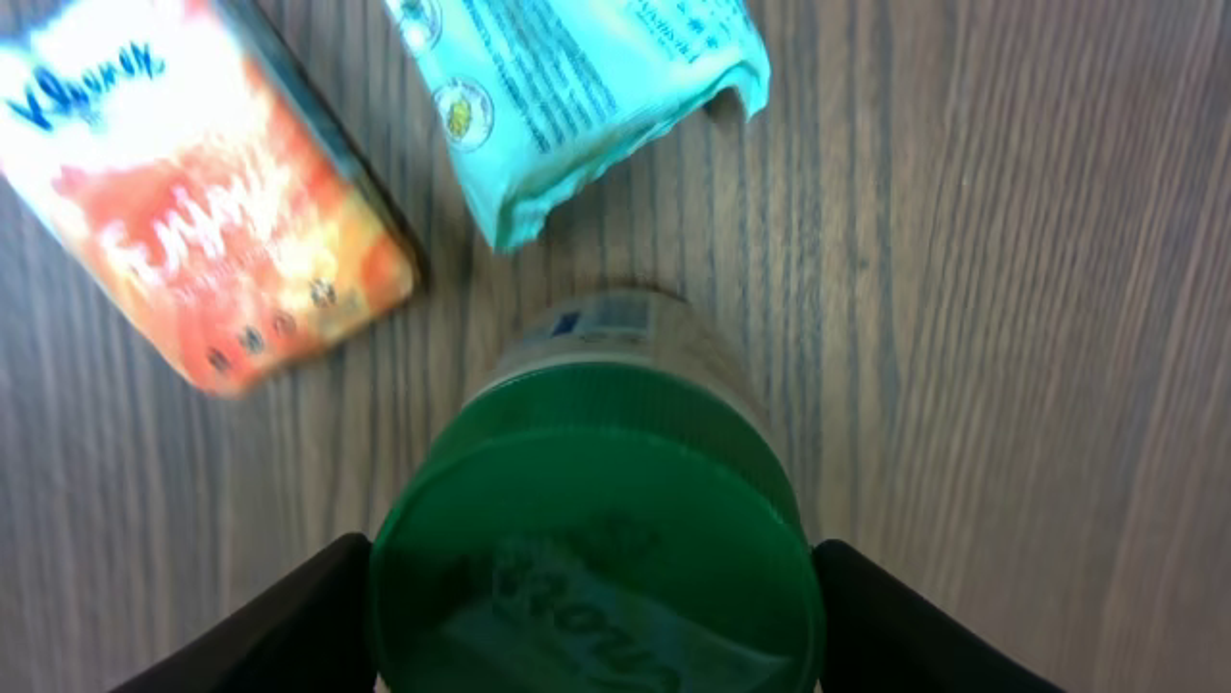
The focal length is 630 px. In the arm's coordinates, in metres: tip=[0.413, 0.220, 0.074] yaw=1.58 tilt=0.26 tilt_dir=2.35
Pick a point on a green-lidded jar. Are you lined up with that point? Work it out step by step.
Green-lidded jar: at (591, 566)
Going straight down, the gripper lands at: (608, 573)
Gap right in the image ≈ -0.004 m
Gap up in the image ≈ 0.011 m
Image right, in the arm's axes = (cos(yaw), sin(yaw)) = (cos(1.58), sin(1.58)) = (-0.009, 1.000)
Image up, in the arm's axes = (-sin(yaw), cos(yaw)) = (-1.000, -0.009)
Move = gap right × image right + gap up × image up = -0.004 × (-0.009, 1.000) + 0.011 × (-1.000, -0.009) = (-0.011, -0.004) m
Target = tip + move = (0.413, 0.220) + (-0.011, -0.004) = (0.402, 0.216) m
Distance to move = √((-0.011)² + (-0.004)²) = 0.012 m
Lined up (within 0.02 m)? 0.012 < 0.02, so yes
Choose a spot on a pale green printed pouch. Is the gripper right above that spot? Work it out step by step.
Pale green printed pouch: at (566, 77)
Going straight down, the gripper lands at: (608, 573)
Gap right in the image ≈ 0.001 m
Gap up in the image ≈ 0.078 m
Image right, in the arm's axes = (cos(yaw), sin(yaw)) = (cos(1.58), sin(1.58)) = (-0.009, 1.000)
Image up, in the arm's axes = (-sin(yaw), cos(yaw)) = (-1.000, -0.009)
Move = gap right × image right + gap up × image up = 0.001 × (-0.009, 1.000) + 0.078 × (-1.000, -0.009) = (-0.078, 0.000) m
Target = tip + move = (0.413, 0.220) + (-0.078, 0.000) = (0.335, 0.220) m
Distance to move = √((-0.078)² + 0.000²) = 0.078 m
Lined up (within 0.02 m)? 0.078 ≥ 0.02, so no
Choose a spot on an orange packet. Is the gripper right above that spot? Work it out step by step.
Orange packet: at (181, 164)
Going straight down, the gripper lands at: (608, 573)
Gap right in the image ≈ -0.075 m
Gap up in the image ≈ 0.062 m
Image right, in the arm's axes = (cos(yaw), sin(yaw)) = (cos(1.58), sin(1.58)) = (-0.009, 1.000)
Image up, in the arm's axes = (-sin(yaw), cos(yaw)) = (-1.000, -0.009)
Move = gap right × image right + gap up × image up = -0.075 × (-0.009, 1.000) + 0.062 × (-1.000, -0.009) = (-0.061, -0.076) m
Target = tip + move = (0.413, 0.220) + (-0.061, -0.076) = (0.352, 0.144) m
Distance to move = √((-0.061)² + (-0.076)²) = 0.097 m
Lined up (within 0.02 m)? 0.097 ≥ 0.02, so no
